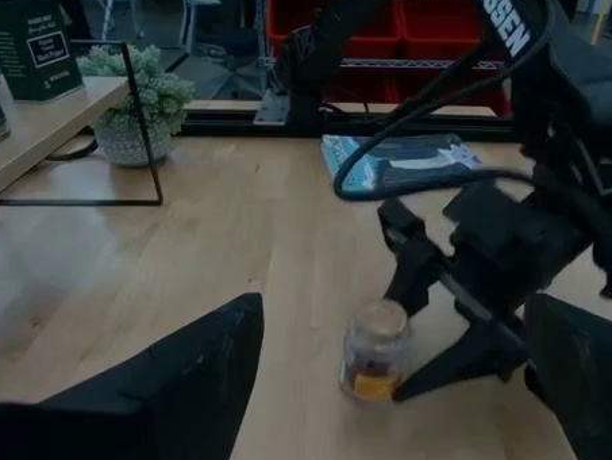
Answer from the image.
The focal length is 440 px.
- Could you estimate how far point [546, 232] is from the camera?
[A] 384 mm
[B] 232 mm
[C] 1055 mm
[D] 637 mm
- B
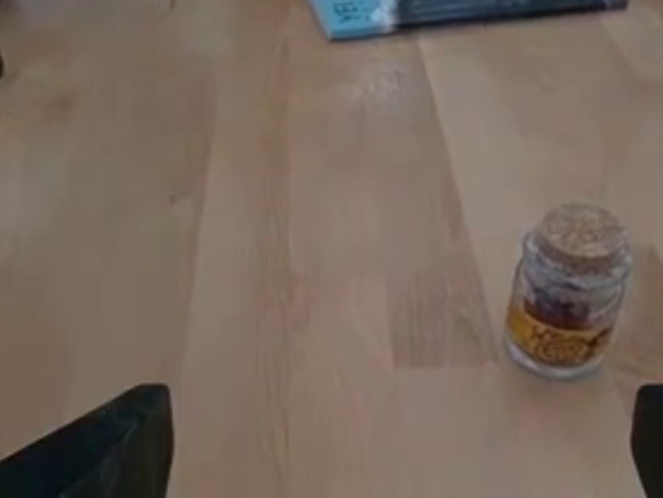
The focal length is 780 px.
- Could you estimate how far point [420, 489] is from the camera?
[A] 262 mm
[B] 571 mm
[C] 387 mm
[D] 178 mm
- A
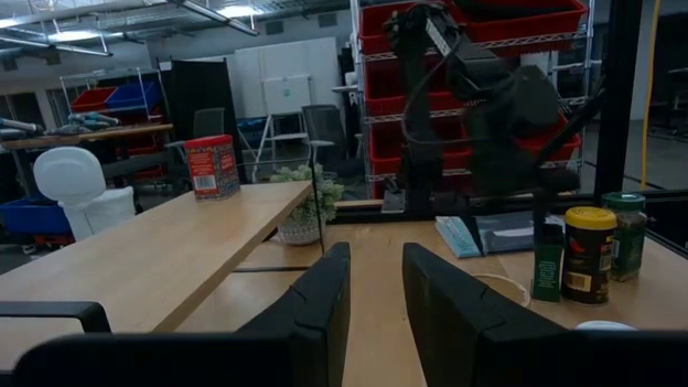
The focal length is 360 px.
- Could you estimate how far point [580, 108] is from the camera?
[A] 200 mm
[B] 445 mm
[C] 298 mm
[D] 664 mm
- D
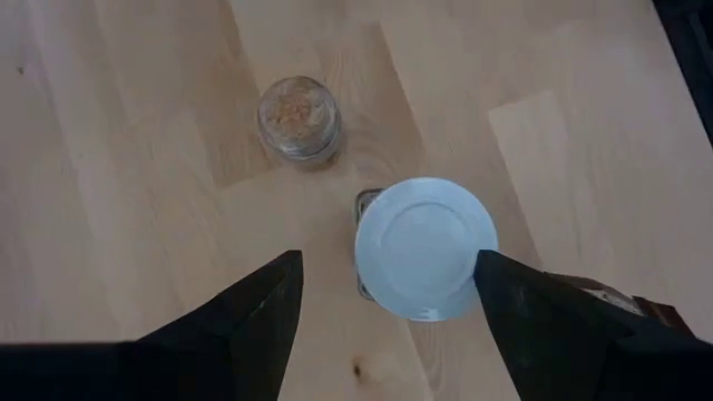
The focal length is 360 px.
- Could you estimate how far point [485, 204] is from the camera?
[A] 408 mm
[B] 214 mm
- B
